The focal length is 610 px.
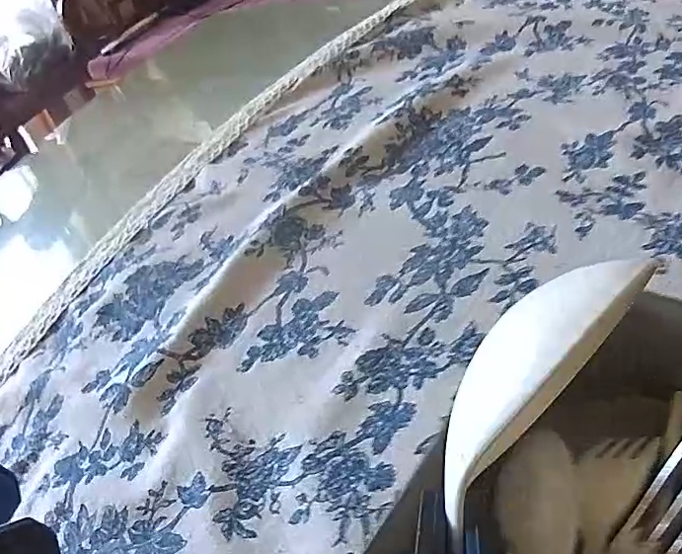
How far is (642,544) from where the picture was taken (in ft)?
0.46

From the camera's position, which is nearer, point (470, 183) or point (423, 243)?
point (423, 243)

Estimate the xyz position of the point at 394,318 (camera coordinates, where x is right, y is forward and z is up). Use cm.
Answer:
(2.4, 27.0, -1.8)

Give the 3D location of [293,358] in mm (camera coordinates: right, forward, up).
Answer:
(-22, 273, -36)

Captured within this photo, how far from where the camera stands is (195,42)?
76.2 cm

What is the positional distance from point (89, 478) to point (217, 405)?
7.6 cm

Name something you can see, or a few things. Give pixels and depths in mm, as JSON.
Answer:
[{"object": "white spoon", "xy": [527, 348], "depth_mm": 118}]

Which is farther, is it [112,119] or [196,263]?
[112,119]

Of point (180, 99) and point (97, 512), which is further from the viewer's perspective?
point (180, 99)

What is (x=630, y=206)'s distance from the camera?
27.2 centimetres

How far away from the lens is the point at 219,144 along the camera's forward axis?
469mm

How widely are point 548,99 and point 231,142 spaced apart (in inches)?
9.32

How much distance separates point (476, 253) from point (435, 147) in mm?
106

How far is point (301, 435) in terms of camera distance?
0.24 metres

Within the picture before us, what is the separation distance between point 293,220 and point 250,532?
0.18 m

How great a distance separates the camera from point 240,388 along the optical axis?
27.2cm

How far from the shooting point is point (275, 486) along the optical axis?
228 mm

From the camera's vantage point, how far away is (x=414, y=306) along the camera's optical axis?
271 mm
